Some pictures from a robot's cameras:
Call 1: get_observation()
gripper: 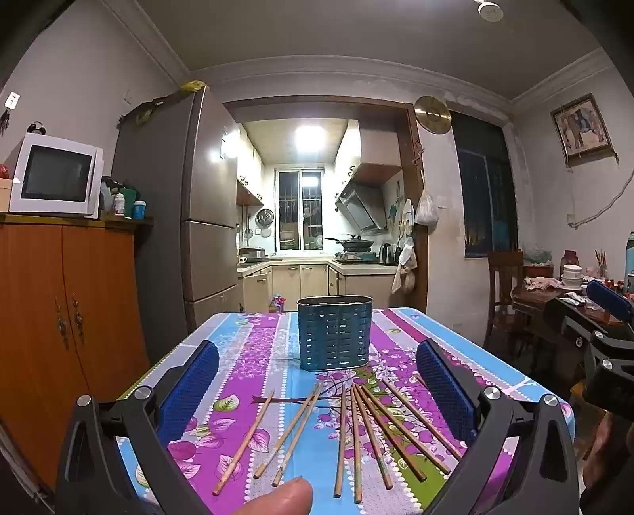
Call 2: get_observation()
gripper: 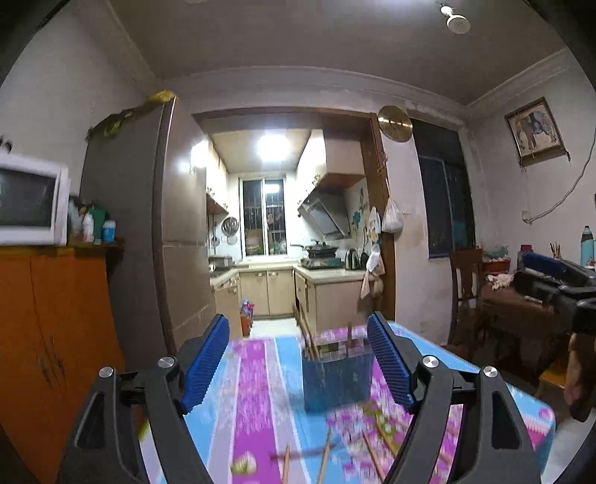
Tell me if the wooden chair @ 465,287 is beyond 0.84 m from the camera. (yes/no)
Yes
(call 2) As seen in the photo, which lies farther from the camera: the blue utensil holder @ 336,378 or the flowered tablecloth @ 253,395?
When the blue utensil holder @ 336,378 and the flowered tablecloth @ 253,395 are compared by camera distance, the farther is the flowered tablecloth.
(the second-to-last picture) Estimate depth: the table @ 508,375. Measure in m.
The picture puts the table @ 508,375 at a depth of 0.34 m.
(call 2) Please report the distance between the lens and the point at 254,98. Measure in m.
Looking through the camera, the point at 254,98 is about 1.48 m away.
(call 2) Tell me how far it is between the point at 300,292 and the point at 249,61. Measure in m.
Measured in 3D, the distance from the point at 300,292 to the point at 249,61 is 2.40 m.
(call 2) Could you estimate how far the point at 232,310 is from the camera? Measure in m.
The point at 232,310 sits 2.02 m from the camera.
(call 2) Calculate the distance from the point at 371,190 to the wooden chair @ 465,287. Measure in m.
The distance of the point at 371,190 from the wooden chair @ 465,287 is about 1.25 m.
